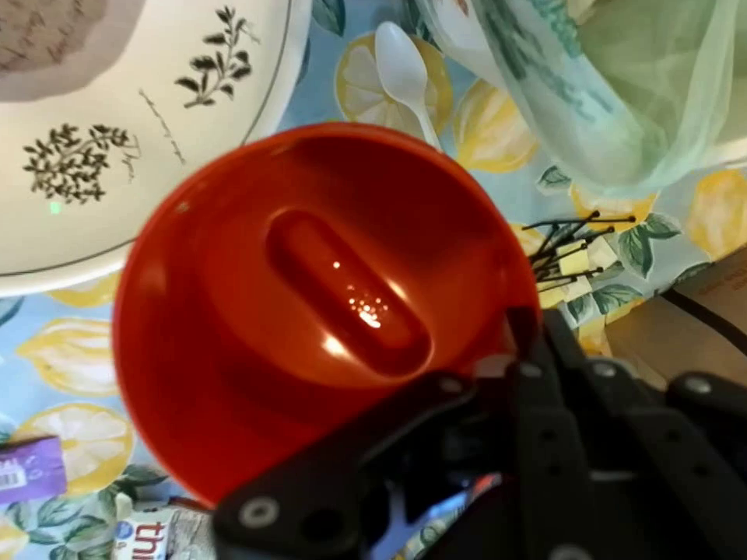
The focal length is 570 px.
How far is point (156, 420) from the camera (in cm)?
15.6
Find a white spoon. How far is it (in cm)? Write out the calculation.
Pixel: (401, 66)
Endpoints: (385, 92), (427, 81)
Apparent span = sqrt((427 - 385)**2 + (92 - 81)**2) = 43 px
Actual span ~ 2.8 cm
Depth = focal length * actual span / apparent span = 570 * 2.8 / 43 = 37.1 cm
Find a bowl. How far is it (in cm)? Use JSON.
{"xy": [308, 310], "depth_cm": 20.7}
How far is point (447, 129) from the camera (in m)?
0.386
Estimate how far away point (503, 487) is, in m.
0.094
